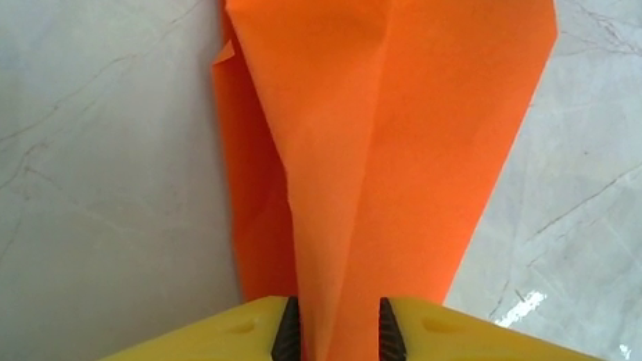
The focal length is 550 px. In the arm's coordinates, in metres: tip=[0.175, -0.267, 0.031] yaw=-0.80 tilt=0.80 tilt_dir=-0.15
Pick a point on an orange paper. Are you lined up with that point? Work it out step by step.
Orange paper: pixel (384, 102)
Going straight down, the gripper lands at: (302, 308)
Gap right in the image ≈ 0.026 m
Gap up in the image ≈ 0.039 m
Image right, in the arm's axes = (cos(yaw), sin(yaw)) = (cos(-0.80), sin(-0.80)) = (0.697, -0.717)
Image up, in the arm's axes = (-sin(yaw), cos(yaw)) = (0.717, 0.697)
Move = gap right × image right + gap up × image up = 0.026 × (0.697, -0.717) + 0.039 × (0.717, 0.697) = (0.046, 0.009) m
Goal = tip + move = (0.175, -0.267) + (0.046, 0.009) = (0.221, -0.258) m
Distance to move = √(0.046² + 0.009²) = 0.047 m
Lined up (within 0.02 m)? 0.047 ≥ 0.02, so no
